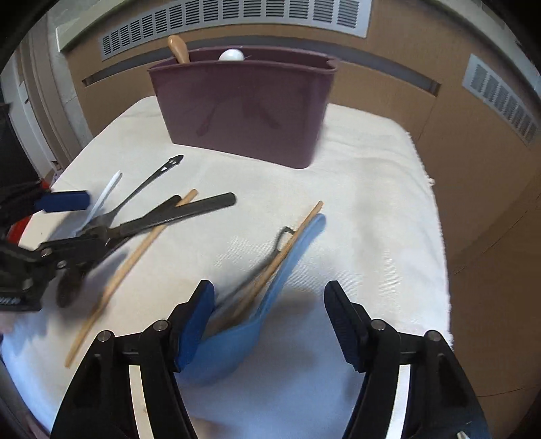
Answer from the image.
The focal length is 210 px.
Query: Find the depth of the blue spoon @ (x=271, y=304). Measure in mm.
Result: 126
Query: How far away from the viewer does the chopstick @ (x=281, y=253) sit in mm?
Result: 146
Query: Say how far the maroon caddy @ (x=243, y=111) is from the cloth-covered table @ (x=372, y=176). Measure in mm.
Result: 141
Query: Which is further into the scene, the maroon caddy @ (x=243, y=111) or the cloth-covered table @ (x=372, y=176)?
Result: cloth-covered table
